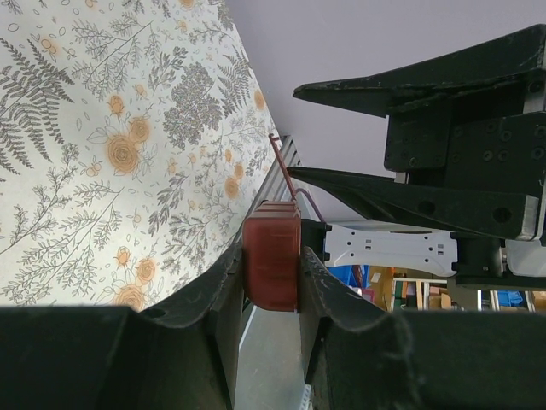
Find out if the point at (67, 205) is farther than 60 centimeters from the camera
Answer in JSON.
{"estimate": false}
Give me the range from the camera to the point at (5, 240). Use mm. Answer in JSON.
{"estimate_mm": 277}
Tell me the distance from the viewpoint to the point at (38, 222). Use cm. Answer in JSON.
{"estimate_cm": 30.0}
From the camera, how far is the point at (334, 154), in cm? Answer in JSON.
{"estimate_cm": 81.3}
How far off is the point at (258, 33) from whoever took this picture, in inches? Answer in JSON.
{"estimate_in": 25.7}
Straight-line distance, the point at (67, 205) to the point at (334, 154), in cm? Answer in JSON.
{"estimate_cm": 61.5}
